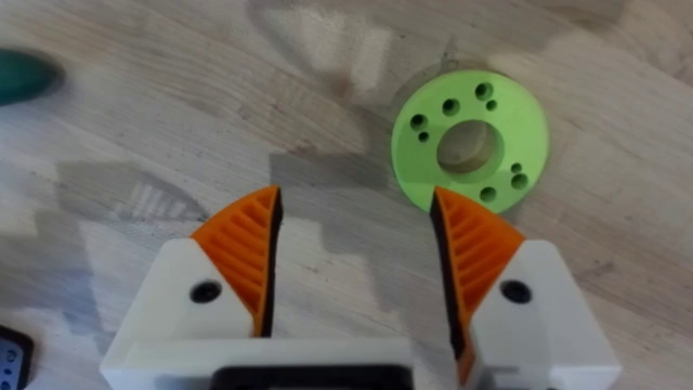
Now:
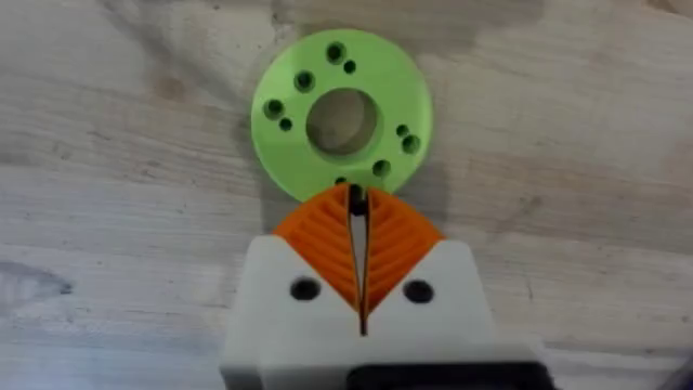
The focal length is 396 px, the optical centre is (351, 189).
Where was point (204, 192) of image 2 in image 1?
[337, 175]
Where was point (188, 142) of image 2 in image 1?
[341, 133]
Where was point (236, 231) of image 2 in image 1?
[349, 213]
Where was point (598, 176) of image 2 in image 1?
[672, 261]
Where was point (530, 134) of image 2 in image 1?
[623, 208]
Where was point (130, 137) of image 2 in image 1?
[298, 116]
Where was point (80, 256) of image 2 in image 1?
[224, 196]
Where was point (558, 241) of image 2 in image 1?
[616, 306]
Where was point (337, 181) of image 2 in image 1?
hidden
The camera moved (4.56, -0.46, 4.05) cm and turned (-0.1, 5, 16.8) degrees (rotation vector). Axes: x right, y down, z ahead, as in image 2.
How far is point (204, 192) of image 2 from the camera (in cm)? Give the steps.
Same point in image 1: (337, 175)
Lens distortion: small
With the camera's turn undone = (337, 175) rotated by (0.1, -5, -16.8) degrees = (299, 184)
Disparity in x = 299 - 204 = 95 px
Pixels from centre = 299 - 351 = -52 px
Depth = (focal length * move right - pixels from centre * move ahead) / disparity = (396 * 4.56 - (-52) * 4.05) / 95 = (1805.76 - (-210.6)) / 95 = 2016.36 / 95 = 21.2 cm
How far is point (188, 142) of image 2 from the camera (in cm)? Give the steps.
Same point in image 1: (341, 133)
Lens distortion: small
With the camera's turn undone = (341, 133) rotated by (0.1, -5, -16.8) degrees = (291, 142)
Disparity in x = 291 - 188 = 103 px
Pixels from centre = 291 - 351 = -60 px
Depth = (focal length * move right - pixels from centre * move ahead) / disparity = (396 * 4.56 - (-60) * 4.05) / 103 = (1805.76 - (-243)) / 103 = 2048.76 / 103 = 19.9 cm
